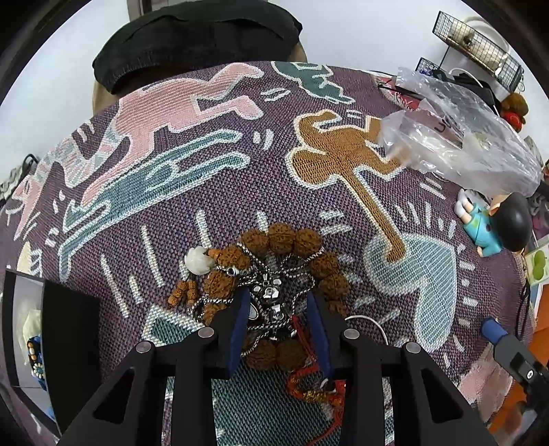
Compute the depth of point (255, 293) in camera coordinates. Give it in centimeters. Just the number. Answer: 12.1
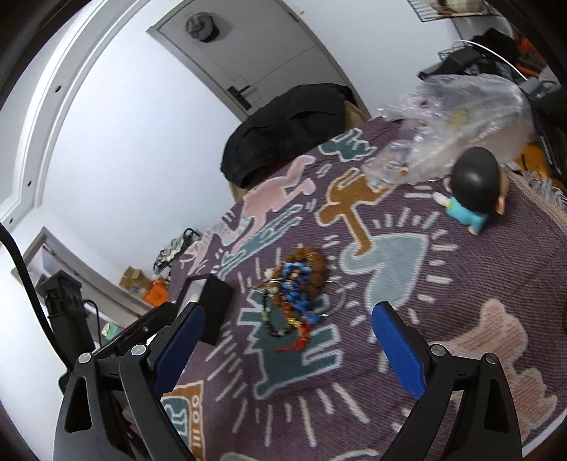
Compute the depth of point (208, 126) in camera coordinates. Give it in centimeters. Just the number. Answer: 145.2
